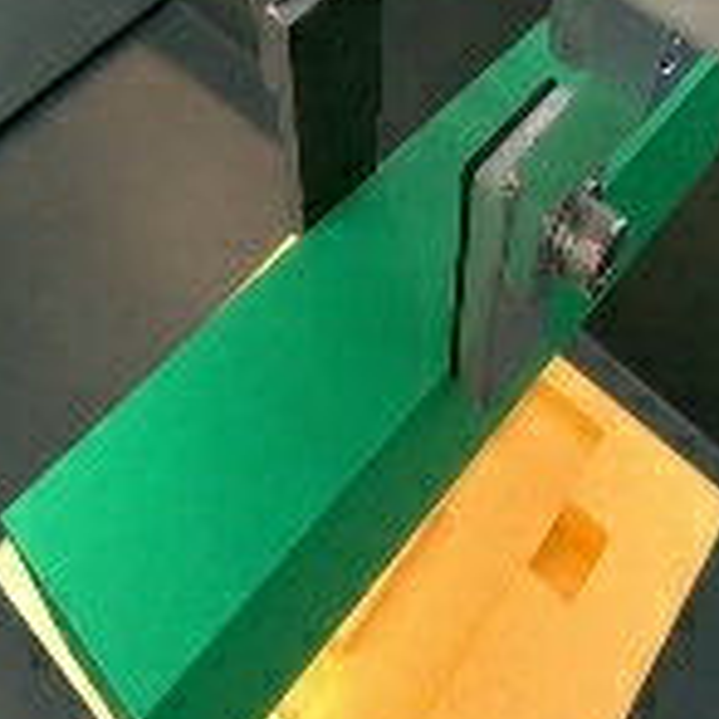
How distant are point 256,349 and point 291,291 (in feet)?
0.039

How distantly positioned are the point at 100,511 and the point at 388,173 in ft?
0.250

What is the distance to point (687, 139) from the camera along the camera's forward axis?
19.0 cm

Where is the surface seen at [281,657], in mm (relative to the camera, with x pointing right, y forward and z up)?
(-13, 127, -38)

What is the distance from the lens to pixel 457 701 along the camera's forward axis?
290 mm

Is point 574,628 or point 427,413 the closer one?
point 427,413

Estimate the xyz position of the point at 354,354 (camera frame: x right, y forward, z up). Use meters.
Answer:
(-0.001, 0.135, 0.000)

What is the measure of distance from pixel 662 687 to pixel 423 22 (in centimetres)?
28.6

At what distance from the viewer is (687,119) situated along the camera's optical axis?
0.183m

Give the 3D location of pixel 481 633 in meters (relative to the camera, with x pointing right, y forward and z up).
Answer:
(0.051, 0.314, -0.086)

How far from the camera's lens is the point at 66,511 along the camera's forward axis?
0.118m

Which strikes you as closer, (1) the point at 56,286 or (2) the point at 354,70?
(2) the point at 354,70

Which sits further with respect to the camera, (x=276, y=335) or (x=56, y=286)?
(x=56, y=286)

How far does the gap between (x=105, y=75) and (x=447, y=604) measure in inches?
14.81

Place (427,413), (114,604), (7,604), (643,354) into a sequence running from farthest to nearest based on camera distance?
(643,354)
(7,604)
(427,413)
(114,604)

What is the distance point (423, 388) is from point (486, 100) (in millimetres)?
63

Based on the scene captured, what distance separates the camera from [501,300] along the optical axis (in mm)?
115

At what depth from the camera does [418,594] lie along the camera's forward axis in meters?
0.321

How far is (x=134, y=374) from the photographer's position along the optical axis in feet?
1.391

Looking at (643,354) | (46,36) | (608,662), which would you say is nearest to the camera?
(608,662)

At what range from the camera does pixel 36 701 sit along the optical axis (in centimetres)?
34.2

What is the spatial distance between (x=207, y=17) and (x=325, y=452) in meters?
0.489

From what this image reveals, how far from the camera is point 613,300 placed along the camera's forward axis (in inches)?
16.24
